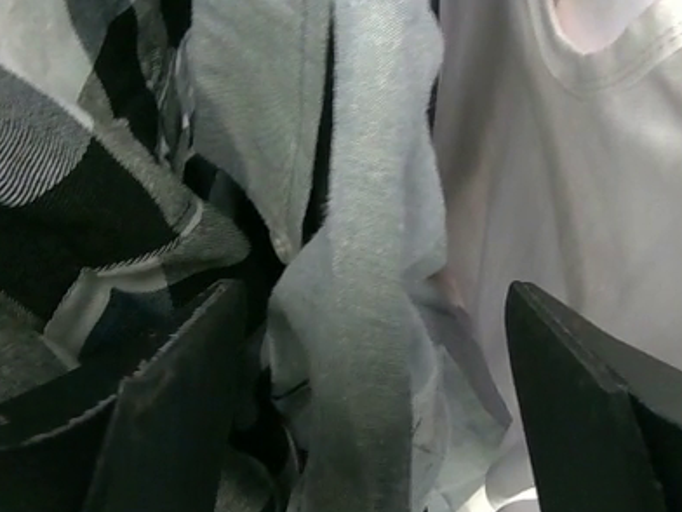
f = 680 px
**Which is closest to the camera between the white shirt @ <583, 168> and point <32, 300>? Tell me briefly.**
Point <32, 300> is the nearer one.

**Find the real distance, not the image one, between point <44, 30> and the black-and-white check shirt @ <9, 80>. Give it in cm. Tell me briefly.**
Close to 2.3 cm.

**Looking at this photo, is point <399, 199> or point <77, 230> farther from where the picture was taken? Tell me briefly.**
Point <77, 230> lies farther out.

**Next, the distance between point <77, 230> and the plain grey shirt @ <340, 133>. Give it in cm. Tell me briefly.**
Looks like 6.6 cm.

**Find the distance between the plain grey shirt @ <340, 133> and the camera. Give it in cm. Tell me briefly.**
Looks like 11.8 cm.

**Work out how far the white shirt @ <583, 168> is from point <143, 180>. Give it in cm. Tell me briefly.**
Just about 15.1 cm.

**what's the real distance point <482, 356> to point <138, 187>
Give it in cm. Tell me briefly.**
Around 35.4 cm.

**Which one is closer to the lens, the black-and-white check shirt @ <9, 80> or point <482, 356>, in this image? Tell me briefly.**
The black-and-white check shirt @ <9, 80>.

